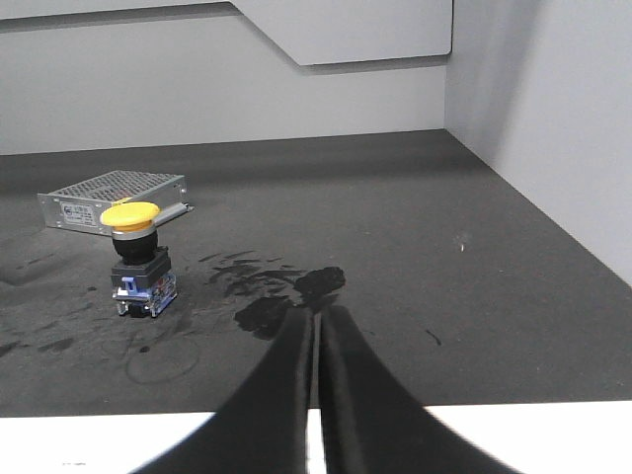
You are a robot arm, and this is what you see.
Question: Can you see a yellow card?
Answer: No

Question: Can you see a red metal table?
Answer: No

Question: Can you see the grey wall?
Answer: Yes

